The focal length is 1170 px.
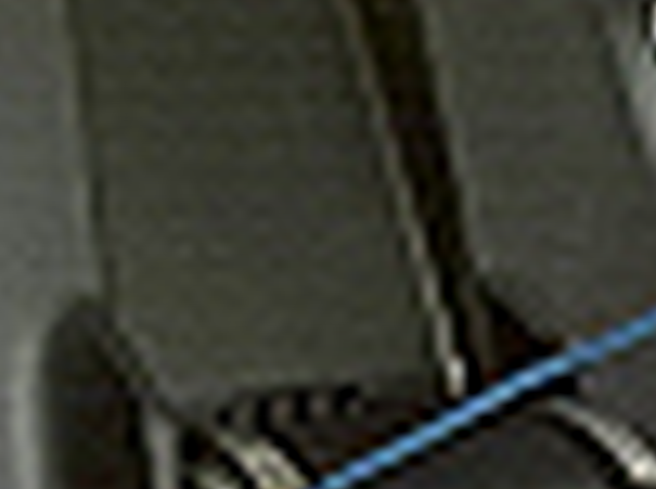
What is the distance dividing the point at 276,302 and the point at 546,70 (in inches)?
7.77

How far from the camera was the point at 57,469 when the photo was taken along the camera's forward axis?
442 mm

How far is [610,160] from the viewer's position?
0.647 metres

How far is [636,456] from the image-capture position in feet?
1.603

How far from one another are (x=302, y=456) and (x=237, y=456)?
0.136 ft

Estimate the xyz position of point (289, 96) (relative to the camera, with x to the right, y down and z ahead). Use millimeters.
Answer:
(-19, -74, 594)

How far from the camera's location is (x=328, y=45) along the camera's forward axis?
61.9 cm

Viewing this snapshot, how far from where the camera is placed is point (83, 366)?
0.454 m

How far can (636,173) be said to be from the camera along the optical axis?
0.656 m

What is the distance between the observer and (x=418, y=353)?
1.929 feet

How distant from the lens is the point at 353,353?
1.863 feet

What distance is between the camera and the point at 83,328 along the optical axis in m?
0.462

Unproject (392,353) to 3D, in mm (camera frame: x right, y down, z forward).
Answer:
(28, 51, 580)

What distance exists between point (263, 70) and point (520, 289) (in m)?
0.160

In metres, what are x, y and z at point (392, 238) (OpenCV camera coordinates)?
(0.029, -0.004, 0.601)

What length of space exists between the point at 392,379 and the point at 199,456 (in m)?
0.169
